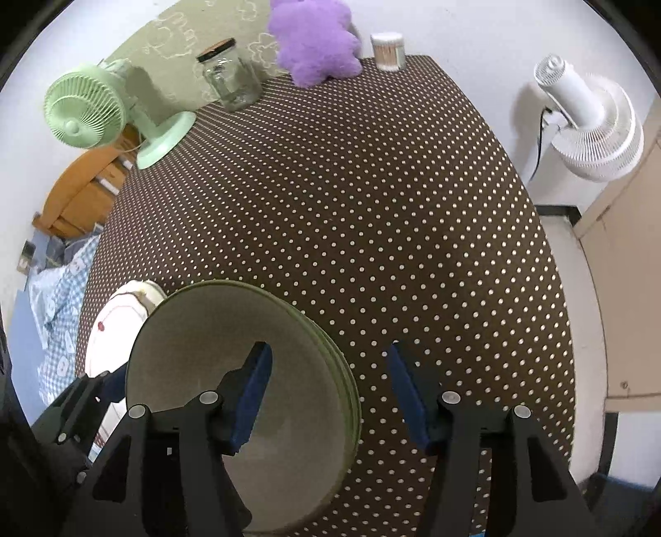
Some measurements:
camera to the surface at (288, 353) distance pls
Options: 5 centimetres | 7 centimetres | 11 centimetres | 3 centimetres

11 centimetres

camera to the surface at (165, 241) distance pls
Options: 29 centimetres | 61 centimetres | 283 centimetres | 132 centimetres

29 centimetres

camera to the surface at (302, 298) distance pls
Options: 4 centimetres | 10 centimetres | 21 centimetres | 46 centimetres

21 centimetres

camera to the surface at (444, 428) distance pls
Options: 4 centimetres | 6 centimetres

6 centimetres

camera to the surface at (162, 166) distance pls
Options: 23 centimetres | 37 centimetres

37 centimetres

camera to the surface at (457, 211) distance pls
Options: 21 centimetres | 43 centimetres | 10 centimetres

21 centimetres

